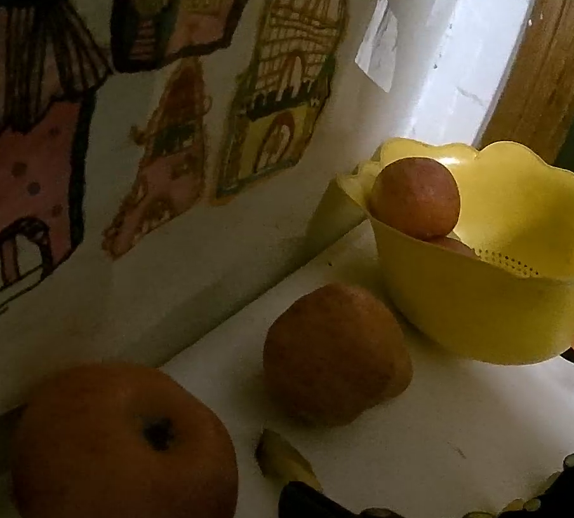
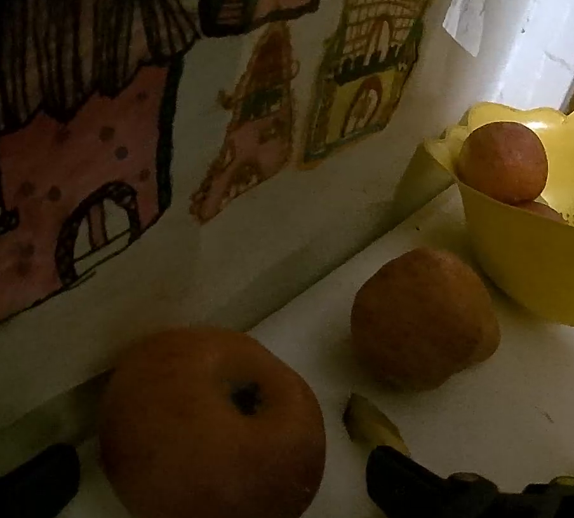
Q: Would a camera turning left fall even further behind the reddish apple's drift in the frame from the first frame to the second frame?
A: yes
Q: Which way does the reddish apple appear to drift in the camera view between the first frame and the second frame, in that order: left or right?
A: right
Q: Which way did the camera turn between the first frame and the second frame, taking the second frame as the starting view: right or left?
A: right
